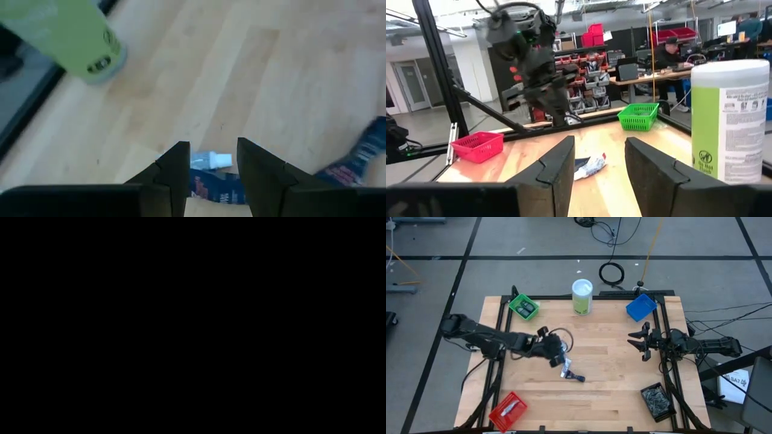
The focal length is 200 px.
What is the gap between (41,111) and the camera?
35.4cm

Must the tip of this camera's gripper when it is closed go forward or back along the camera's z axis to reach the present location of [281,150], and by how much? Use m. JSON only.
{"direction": "forward", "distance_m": 0.138}

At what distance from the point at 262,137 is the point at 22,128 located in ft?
1.32

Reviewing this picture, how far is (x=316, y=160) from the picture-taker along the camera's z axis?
0.23 m

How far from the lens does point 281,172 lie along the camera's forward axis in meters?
0.07

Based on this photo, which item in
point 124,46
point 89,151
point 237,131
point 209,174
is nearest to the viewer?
point 209,174

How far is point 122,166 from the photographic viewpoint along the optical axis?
28.1 centimetres

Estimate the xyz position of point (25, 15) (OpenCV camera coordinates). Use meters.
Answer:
(-0.189, -0.106, 0.217)

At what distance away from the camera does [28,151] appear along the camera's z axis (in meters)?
0.32

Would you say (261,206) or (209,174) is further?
(209,174)

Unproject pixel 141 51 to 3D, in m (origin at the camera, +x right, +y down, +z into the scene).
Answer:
(-0.099, -0.110, 0.361)

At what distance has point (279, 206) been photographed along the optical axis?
0.06 metres

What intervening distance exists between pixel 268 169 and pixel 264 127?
205mm

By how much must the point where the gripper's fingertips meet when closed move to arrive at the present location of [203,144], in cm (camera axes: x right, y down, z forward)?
(0.2, 2.7, 16.1)

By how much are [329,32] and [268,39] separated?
0.09 meters

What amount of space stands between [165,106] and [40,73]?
0.26 metres

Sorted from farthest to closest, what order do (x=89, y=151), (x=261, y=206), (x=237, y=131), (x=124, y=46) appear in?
(x=124, y=46)
(x=89, y=151)
(x=237, y=131)
(x=261, y=206)

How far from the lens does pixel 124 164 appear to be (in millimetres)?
282

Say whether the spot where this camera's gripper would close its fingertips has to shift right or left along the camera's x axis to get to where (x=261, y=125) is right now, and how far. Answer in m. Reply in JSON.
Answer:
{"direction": "right", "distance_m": 0.079}

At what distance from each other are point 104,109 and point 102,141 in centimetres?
5.4

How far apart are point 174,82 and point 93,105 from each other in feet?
0.48

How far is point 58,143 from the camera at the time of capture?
1.048 feet

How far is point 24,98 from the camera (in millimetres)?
351

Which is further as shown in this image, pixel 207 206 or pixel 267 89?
pixel 267 89

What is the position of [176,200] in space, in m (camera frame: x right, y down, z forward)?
(-0.006, 0.032, 0.068)

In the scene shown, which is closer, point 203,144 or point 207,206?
point 207,206

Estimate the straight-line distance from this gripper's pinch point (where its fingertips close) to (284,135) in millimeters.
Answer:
180
